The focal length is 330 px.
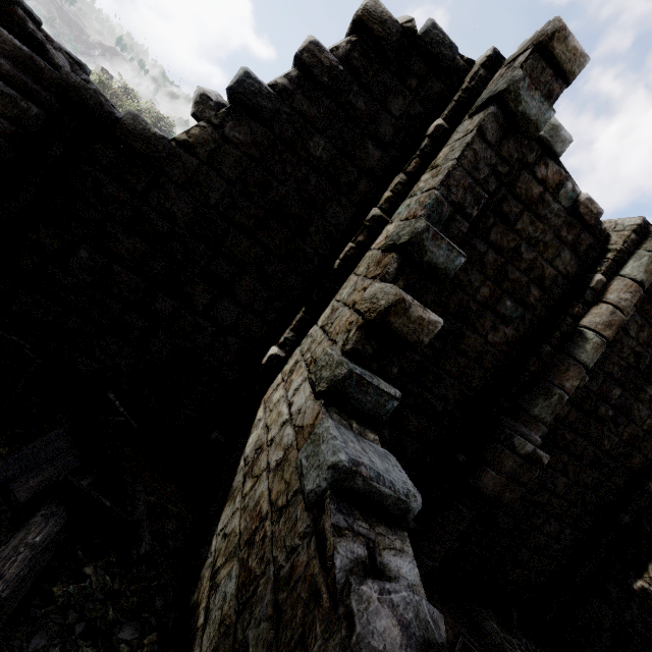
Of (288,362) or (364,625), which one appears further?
(288,362)

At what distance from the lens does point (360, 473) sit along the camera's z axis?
2328 mm

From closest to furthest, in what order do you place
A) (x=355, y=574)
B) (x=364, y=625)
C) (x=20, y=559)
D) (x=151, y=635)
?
1. (x=364, y=625)
2. (x=355, y=574)
3. (x=20, y=559)
4. (x=151, y=635)

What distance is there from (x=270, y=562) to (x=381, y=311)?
238 cm

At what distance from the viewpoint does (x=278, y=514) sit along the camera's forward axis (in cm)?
267

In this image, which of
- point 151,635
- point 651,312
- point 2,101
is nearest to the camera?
point 151,635

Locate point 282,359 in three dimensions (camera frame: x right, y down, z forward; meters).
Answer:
(-0.69, 0.52, 5.16)

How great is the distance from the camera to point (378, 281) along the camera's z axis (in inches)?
154

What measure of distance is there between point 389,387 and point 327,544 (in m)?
1.79

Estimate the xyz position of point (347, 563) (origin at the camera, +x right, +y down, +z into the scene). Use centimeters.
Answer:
(13, 139, 190)

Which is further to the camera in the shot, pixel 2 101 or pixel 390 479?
pixel 2 101

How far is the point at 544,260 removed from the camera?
6230mm

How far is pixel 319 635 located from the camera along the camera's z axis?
165 centimetres

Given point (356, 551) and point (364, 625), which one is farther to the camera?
point (356, 551)

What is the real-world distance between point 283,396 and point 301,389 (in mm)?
510

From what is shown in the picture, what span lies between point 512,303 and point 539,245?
3.85 ft

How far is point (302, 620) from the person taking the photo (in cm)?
181

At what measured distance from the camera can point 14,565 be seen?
2311mm

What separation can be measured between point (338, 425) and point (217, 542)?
1.91 meters

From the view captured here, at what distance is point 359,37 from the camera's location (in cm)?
477

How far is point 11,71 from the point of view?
3473 millimetres

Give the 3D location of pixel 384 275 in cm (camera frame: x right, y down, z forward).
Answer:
(70, -60, 390)

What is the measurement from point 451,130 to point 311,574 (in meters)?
5.85
